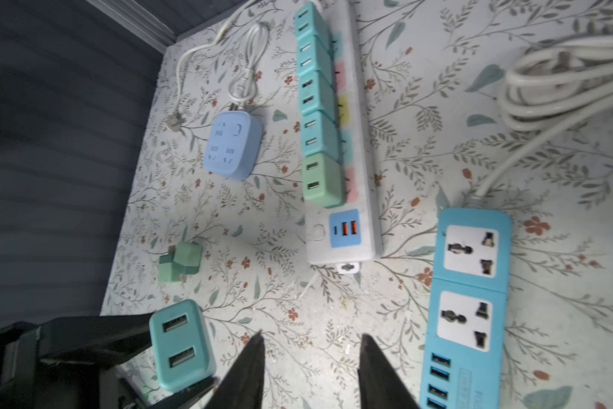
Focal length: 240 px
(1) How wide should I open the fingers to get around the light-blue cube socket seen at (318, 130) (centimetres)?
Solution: 4.0
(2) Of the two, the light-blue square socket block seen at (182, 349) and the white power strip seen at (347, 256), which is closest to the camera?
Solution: light-blue square socket block
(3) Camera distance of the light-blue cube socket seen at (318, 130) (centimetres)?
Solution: 23.0
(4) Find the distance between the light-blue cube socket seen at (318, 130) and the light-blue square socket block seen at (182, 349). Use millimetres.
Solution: 188
